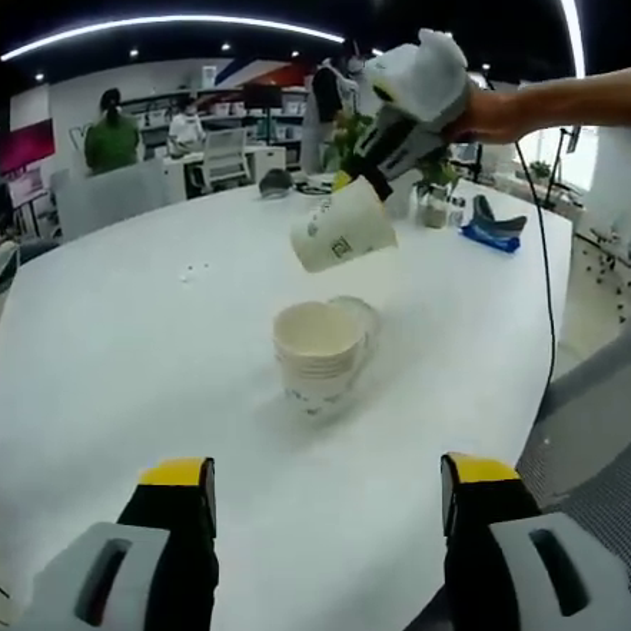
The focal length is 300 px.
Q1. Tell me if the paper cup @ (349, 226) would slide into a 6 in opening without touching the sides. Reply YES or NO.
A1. YES.

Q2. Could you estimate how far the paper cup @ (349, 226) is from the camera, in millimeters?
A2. Around 259 mm.

